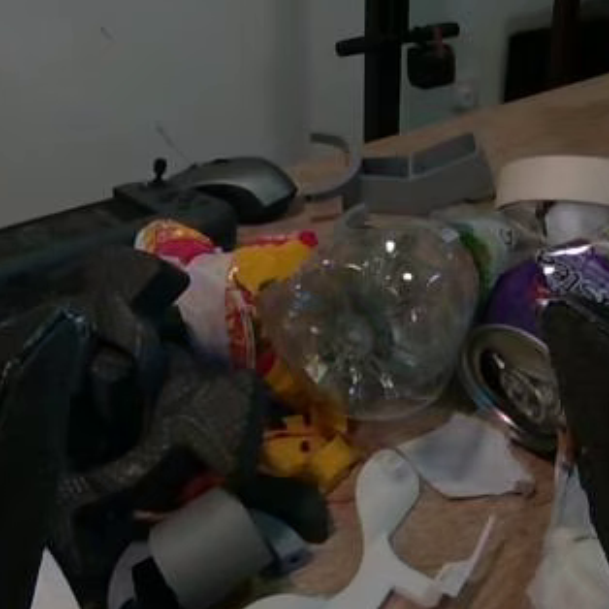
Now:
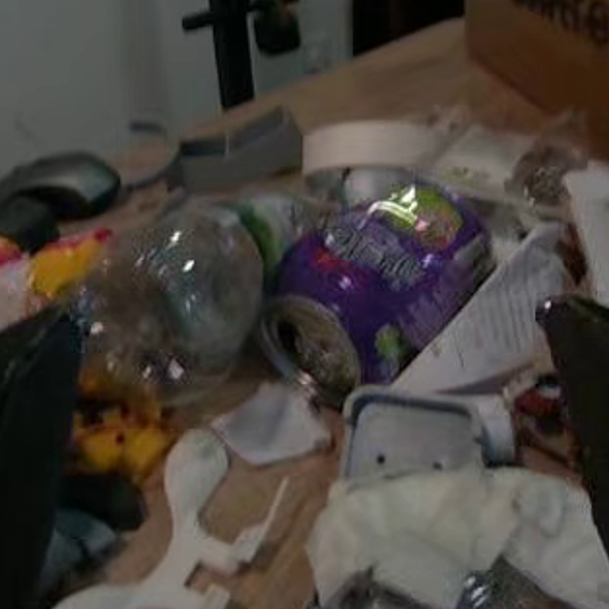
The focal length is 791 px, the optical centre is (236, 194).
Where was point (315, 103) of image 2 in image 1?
[498, 135]
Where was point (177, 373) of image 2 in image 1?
[387, 386]
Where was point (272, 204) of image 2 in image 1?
[488, 227]
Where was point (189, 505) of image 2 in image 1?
[380, 527]
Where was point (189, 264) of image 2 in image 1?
[407, 277]
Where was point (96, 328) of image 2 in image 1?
[303, 330]
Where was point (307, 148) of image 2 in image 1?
[504, 177]
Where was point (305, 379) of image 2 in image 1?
[503, 415]
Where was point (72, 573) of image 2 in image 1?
[257, 576]
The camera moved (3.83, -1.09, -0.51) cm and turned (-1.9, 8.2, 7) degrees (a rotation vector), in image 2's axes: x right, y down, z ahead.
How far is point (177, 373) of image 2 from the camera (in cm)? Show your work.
Same point in image 1: (387, 386)
Lens distortion: small
With the camera's turn undone = (387, 386) rotated by (1.9, -8.2, -7) degrees = (292, 343)
Parallax in x = 292 − 177 = 115 px
Pixels from centre = 292 − 236 = 56 px
Depth = (focal length × move right − pixels from centre × move ahead) / parallax = (791 × 3.83 − 56 × (-0.51)) / 115 = (3029.53 − (-28.56)) / 115 = 3058.09 / 115 = 26.6 cm
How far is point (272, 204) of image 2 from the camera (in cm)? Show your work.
Same point in image 1: (488, 227)
Lens distortion: small
With the camera's turn undone = (488, 227) rotated by (1.9, -8.2, -7) degrees = (369, 177)
Parallax in x = 369 − 272 = 97 px
Pixels from centre = 369 − 236 = 133 px
Depth = (focal length × move right − pixels from centre × move ahead) / parallax = (791 × 3.83 − 133 × (-0.51)) / 97 = (3029.53 − (-67.83)) / 97 = 3097.36 / 97 = 31.9 cm
